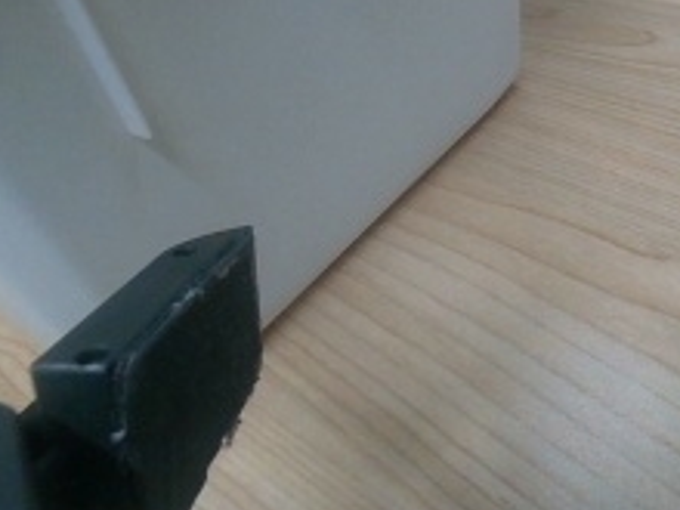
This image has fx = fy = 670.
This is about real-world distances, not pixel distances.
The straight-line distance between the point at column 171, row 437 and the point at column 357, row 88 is 10.2 cm.
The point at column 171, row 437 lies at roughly 7.5 cm from the camera.
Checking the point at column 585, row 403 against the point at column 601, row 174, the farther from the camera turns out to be the point at column 601, row 174.
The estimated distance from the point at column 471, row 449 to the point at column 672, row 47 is 16.2 cm.
